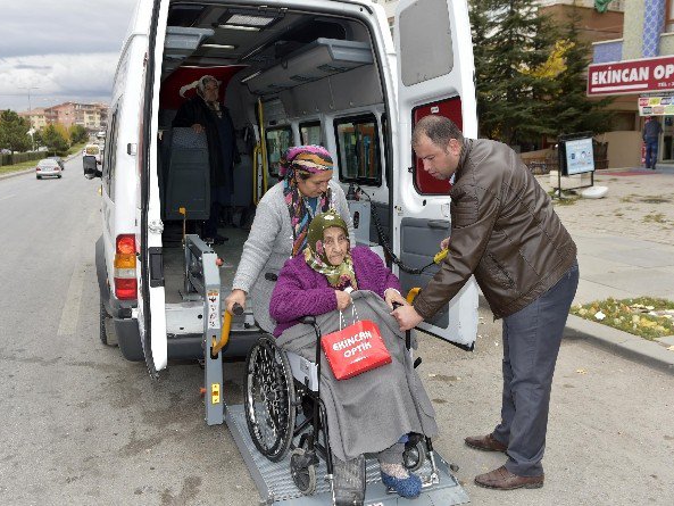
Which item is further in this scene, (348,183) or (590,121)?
(590,121)

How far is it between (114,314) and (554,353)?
111 inches

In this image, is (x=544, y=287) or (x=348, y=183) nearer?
(x=544, y=287)

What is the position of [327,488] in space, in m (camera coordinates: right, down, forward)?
(-0.05, 1.28, 3.57)

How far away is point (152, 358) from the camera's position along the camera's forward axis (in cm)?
393

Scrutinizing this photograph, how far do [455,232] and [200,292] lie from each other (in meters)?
1.87

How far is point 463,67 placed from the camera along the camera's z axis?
3927mm

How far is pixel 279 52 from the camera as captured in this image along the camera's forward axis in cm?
751

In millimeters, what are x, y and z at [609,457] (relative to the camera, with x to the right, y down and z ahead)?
(1682, 1262, 4068)

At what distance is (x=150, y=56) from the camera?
3793 mm

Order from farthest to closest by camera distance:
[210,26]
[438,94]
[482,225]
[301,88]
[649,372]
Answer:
[301,88], [210,26], [649,372], [438,94], [482,225]

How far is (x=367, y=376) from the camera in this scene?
3.35 metres

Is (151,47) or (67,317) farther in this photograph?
(67,317)

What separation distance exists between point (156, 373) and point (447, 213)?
2.13 metres

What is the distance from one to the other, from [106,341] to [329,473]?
3.61 meters

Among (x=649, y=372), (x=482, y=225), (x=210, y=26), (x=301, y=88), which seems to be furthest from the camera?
(x=301, y=88)

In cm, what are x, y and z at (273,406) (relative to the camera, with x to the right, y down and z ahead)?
(-37, 89, 377)

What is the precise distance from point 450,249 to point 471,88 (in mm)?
1118

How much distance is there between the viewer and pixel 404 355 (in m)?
3.61

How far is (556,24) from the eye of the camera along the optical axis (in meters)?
27.0

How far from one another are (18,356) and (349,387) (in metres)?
3.98

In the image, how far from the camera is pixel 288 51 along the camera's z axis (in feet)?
23.9

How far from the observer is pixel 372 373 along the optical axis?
3359 millimetres
